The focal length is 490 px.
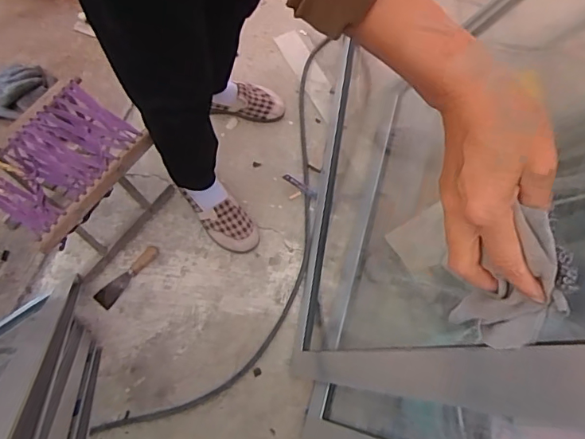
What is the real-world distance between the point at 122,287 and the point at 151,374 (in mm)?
201

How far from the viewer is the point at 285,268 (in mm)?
1127

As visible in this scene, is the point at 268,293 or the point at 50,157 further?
the point at 268,293

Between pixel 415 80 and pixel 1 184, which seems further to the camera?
pixel 1 184

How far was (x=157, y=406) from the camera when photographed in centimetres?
102.6

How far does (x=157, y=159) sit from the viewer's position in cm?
118.2

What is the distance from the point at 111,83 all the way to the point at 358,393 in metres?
0.95

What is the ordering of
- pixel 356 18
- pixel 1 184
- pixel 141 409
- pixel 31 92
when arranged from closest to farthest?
pixel 356 18, pixel 1 184, pixel 141 409, pixel 31 92

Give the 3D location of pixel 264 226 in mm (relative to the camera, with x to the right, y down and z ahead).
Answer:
(-66, 17, 1151)

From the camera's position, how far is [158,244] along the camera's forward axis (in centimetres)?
110.9

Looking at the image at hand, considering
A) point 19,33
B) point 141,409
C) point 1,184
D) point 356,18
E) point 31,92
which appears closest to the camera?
point 356,18

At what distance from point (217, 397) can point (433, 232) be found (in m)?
0.61

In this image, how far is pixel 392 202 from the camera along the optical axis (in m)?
1.17

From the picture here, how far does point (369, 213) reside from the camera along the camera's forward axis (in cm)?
113.0

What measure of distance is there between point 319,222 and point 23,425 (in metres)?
0.73

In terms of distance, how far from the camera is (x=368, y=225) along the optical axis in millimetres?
1115

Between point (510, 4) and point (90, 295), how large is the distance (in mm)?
1032

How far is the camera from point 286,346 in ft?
3.53

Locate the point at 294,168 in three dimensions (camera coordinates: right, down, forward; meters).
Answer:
(0.006, -0.127, 1.207)

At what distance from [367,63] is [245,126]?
0.38m

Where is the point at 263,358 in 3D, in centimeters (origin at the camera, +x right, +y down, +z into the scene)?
(-6.5, 30.3, 106.3)

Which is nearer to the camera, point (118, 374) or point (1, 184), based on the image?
point (1, 184)

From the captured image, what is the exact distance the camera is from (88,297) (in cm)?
106.6
